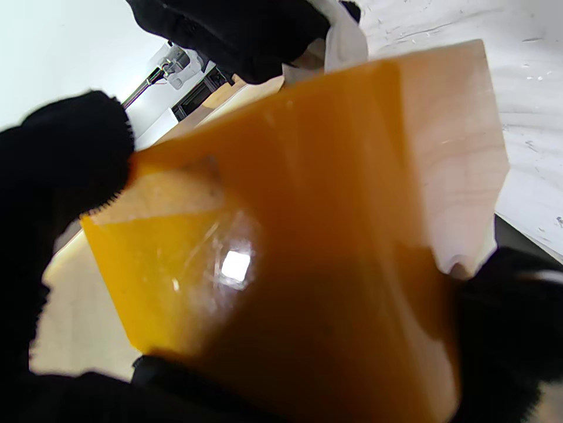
From the lens, point (407, 31) is about 0.38 m away.
From the lens, point (226, 97) is about 1.00 m away.
From the lens, point (382, 27) is about 0.42 m away.
